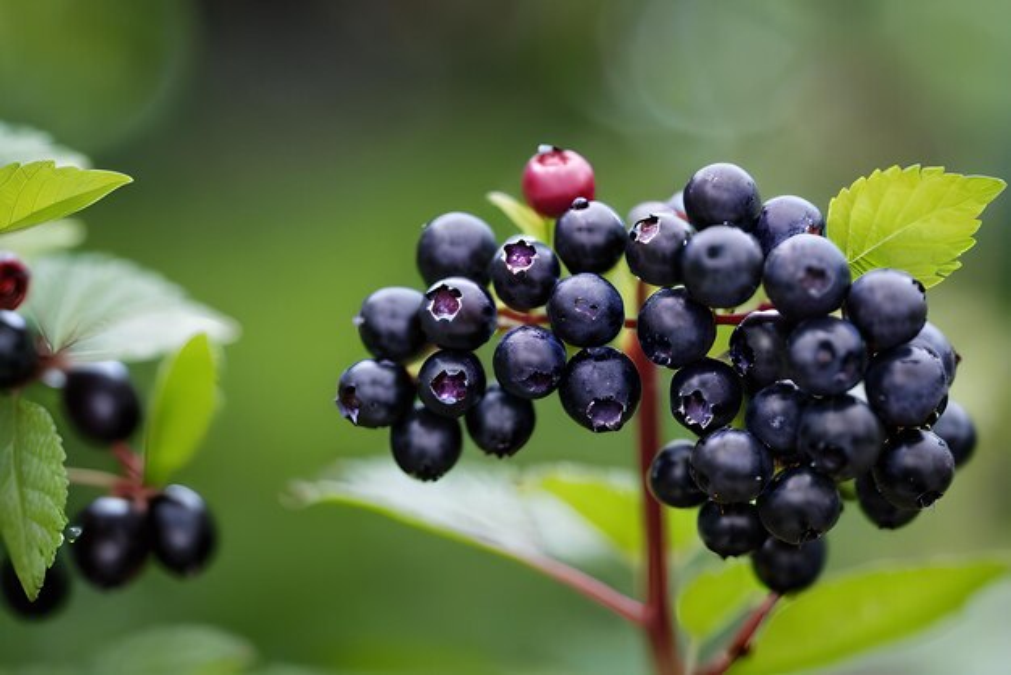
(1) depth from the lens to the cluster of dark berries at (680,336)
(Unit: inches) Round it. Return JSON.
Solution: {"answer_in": 7}
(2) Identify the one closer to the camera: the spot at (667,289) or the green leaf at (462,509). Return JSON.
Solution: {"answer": "spot at (667,289)"}
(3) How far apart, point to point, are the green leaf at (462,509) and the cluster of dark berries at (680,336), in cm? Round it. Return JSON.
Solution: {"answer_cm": 6}
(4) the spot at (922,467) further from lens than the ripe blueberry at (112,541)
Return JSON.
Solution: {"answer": false}
